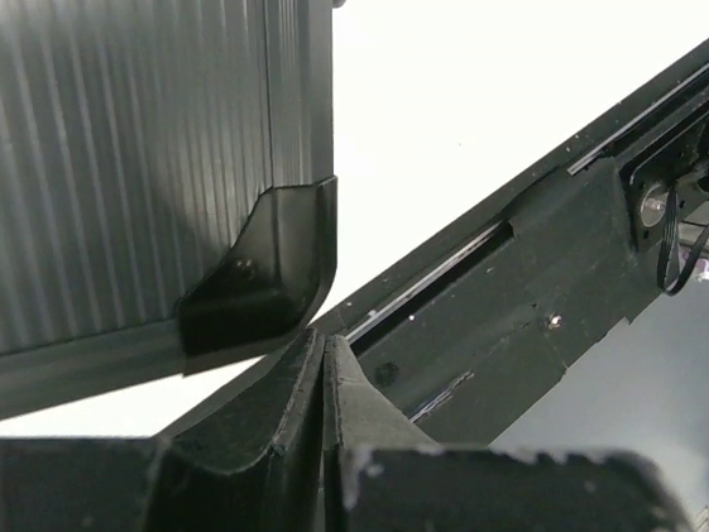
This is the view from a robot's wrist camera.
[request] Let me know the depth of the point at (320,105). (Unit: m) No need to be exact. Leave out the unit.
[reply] 0.13
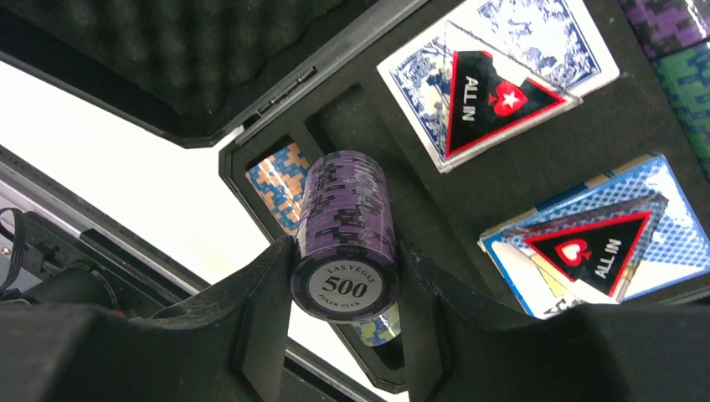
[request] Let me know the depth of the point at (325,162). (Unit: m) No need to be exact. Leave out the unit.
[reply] 0.17
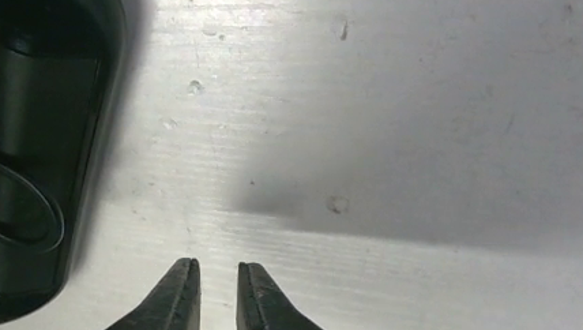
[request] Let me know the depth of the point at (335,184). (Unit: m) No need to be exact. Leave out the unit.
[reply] 0.15
